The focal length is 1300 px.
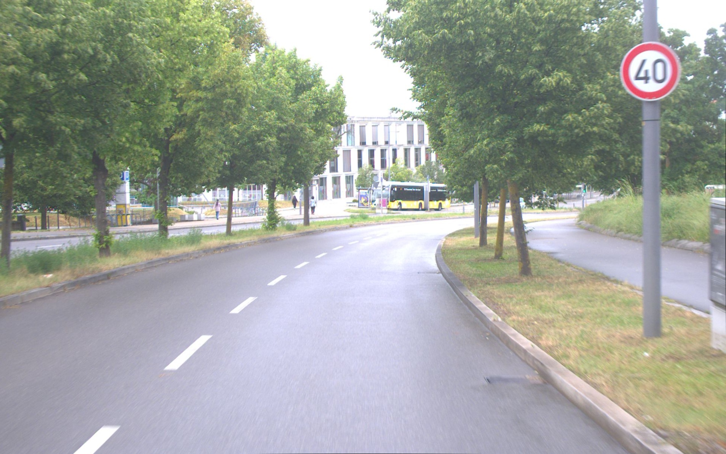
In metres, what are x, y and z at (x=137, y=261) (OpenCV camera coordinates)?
(-4.81, 0.83, 27.90)

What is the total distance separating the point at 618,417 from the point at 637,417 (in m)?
0.13

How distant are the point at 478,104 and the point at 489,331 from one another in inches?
338

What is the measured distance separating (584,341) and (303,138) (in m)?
37.0

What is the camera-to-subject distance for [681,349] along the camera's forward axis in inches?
505

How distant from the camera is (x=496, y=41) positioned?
23887 millimetres

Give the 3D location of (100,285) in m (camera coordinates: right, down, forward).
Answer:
(-4.60, 1.12, 22.97)

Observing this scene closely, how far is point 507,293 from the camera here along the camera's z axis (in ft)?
68.9

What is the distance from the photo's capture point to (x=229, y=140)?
132ft

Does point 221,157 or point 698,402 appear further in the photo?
point 221,157

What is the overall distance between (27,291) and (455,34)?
7.89 meters

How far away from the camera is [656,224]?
40560 millimetres

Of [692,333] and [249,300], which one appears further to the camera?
[249,300]

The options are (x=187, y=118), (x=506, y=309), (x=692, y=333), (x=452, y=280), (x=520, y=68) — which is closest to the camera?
(x=692, y=333)

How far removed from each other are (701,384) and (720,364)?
1.11 metres

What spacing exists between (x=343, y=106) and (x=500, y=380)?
46560mm

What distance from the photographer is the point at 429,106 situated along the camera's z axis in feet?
122

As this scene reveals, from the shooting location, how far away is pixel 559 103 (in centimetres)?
2141

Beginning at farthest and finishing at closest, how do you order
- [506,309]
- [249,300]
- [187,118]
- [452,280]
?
[187,118] > [452,280] > [249,300] > [506,309]

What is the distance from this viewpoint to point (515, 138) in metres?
22.0

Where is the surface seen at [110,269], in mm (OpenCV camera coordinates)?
(-4948, 917, 25598)

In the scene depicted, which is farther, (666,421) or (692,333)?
(692,333)

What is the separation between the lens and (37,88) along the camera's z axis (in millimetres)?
21530
